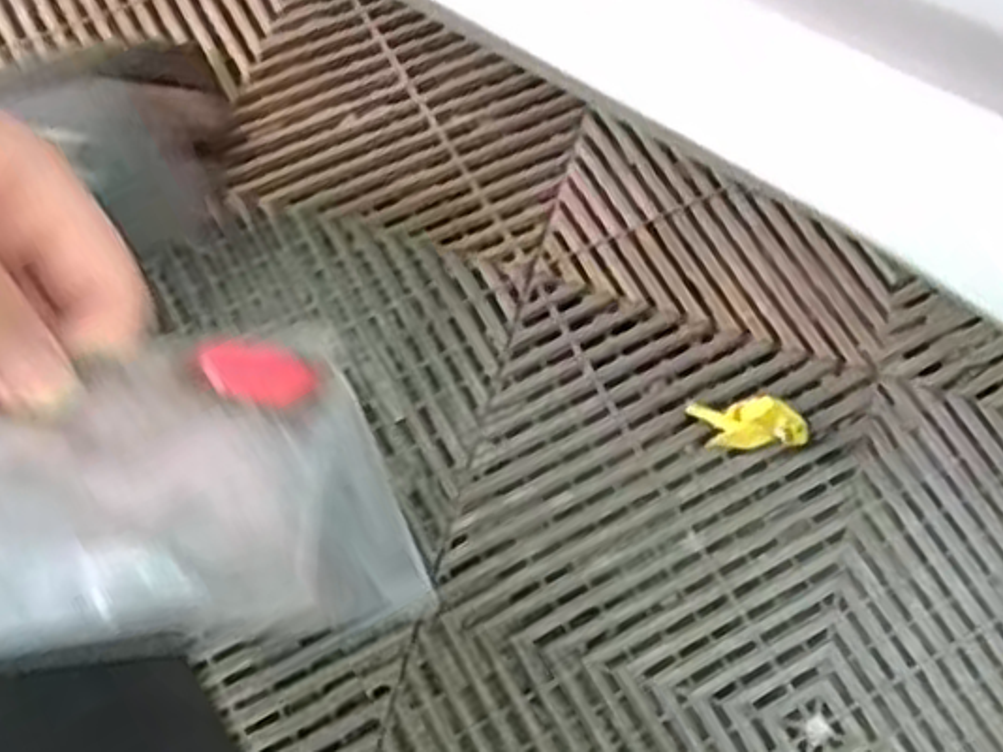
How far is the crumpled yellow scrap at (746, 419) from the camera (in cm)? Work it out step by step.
Opposite edges: (687, 415), (792, 407)
Actual span ≈ 5.7 cm
Span in the image = √((792 - 687)² + (415 - 407)²) = 105 px
Focal length ≈ 1260 px
Depth = focal length × actual span / span in the image = 1260 × 5.7 / 105 = 68.4 cm
